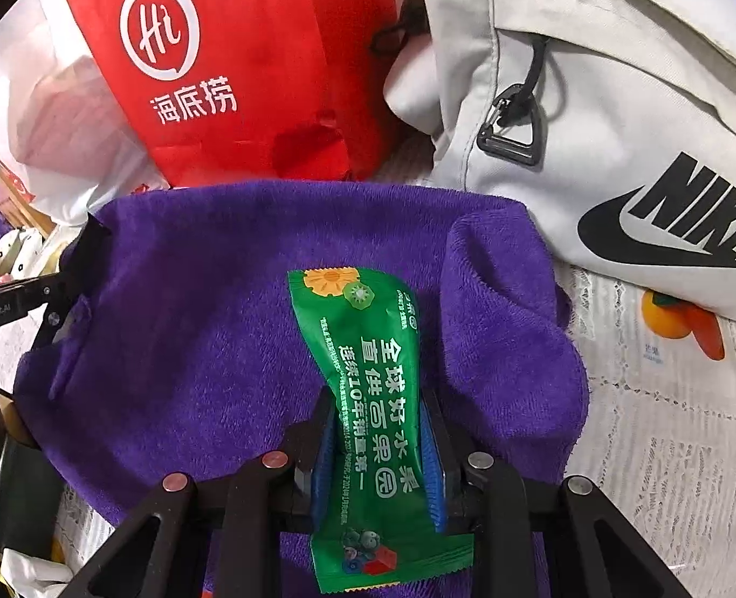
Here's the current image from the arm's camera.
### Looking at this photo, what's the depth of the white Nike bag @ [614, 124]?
It's about 9.8 centimeters away.

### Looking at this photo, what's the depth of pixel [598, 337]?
It's about 14.9 centimeters away.

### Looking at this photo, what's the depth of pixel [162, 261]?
It's about 21.8 centimeters away.

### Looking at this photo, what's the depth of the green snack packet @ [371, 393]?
It's about 10.3 centimeters away.

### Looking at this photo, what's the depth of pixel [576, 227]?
It's about 14.1 centimeters away.

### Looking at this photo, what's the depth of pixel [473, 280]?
It's about 13.2 centimeters away.

